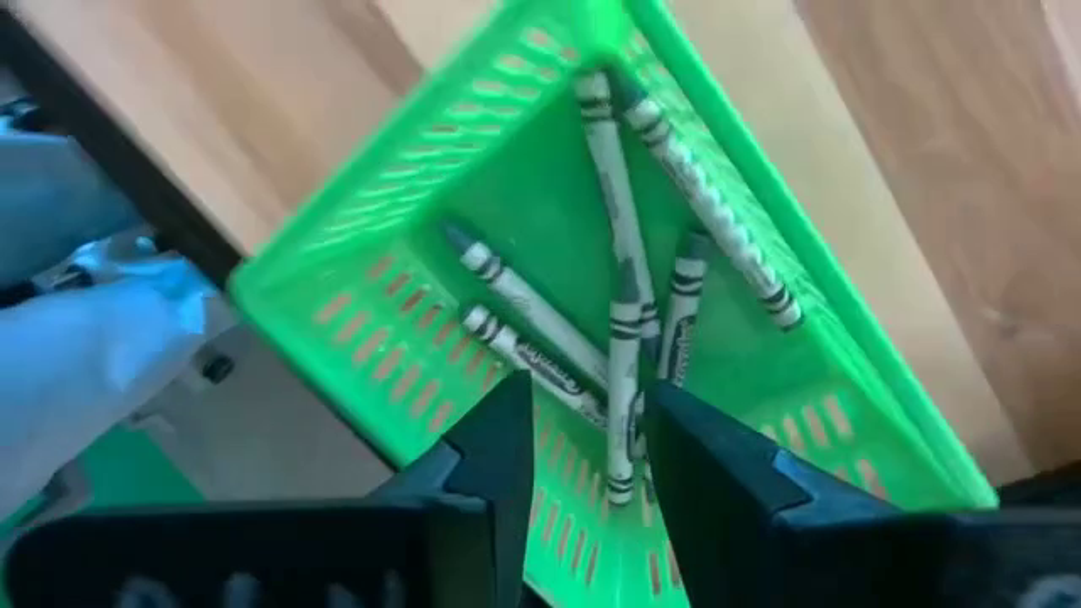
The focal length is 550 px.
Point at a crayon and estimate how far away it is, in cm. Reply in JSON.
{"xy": [478, 259], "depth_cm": 17.0}
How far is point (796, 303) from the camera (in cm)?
16.0
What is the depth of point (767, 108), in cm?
14.6
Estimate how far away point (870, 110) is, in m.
0.142
